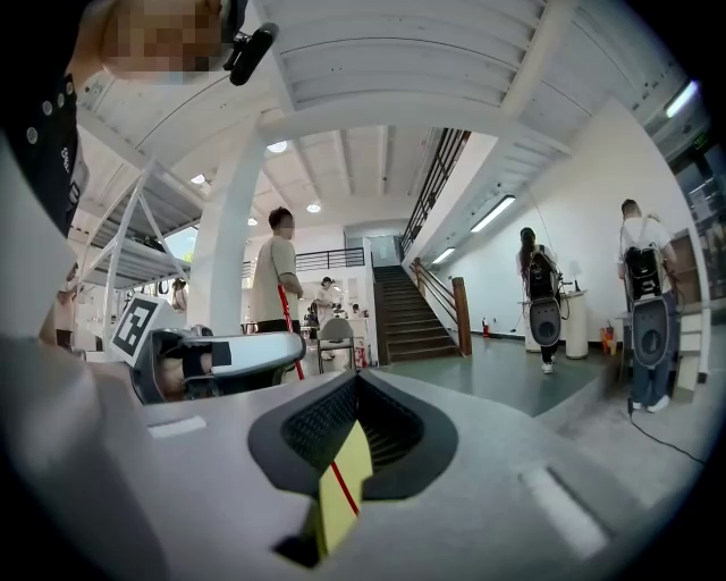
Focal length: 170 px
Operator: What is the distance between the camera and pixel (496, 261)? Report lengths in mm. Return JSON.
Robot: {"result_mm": 2963}
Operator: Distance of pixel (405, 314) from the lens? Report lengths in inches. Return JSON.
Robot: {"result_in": 137.0}
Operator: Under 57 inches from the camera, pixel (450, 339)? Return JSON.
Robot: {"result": false}
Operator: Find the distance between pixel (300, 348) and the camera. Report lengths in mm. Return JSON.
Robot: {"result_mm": 140}
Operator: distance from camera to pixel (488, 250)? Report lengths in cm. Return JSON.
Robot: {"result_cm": 317.1}
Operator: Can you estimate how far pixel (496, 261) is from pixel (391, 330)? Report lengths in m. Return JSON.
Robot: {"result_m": 2.560}
